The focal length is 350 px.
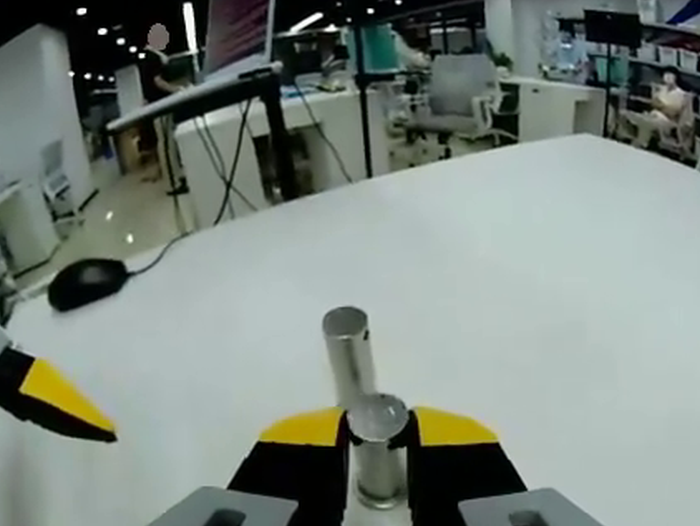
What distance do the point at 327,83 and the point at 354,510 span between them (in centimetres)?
239.7

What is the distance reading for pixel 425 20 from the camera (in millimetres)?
4517

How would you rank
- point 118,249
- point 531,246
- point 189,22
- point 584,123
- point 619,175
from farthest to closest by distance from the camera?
point 189,22
point 584,123
point 118,249
point 619,175
point 531,246

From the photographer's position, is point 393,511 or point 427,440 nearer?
point 427,440

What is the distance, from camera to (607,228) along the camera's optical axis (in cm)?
30.3

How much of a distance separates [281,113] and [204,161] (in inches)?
47.51

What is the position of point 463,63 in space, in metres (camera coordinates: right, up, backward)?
(0.868, 1.549, -2.322)

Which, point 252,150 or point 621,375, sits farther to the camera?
point 252,150

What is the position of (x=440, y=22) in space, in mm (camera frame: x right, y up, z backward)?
(1395, 3838, -4531)

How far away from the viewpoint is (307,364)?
208 mm

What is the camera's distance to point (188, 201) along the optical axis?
2.953 m

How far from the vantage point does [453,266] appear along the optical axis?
0.281 m

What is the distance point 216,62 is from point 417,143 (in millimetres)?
2459

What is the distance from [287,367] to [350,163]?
1880mm

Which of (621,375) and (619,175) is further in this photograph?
(619,175)

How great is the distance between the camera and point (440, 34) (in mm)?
4653

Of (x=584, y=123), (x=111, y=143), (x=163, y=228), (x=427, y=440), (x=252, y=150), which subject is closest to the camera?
(x=427, y=440)

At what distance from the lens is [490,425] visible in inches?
6.06

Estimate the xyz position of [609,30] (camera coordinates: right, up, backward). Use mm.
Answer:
(2441, 2216, -2099)

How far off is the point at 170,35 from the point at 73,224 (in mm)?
3047

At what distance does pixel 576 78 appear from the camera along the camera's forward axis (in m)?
3.096

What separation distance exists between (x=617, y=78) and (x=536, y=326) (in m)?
3.911

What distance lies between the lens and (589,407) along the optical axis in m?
0.147
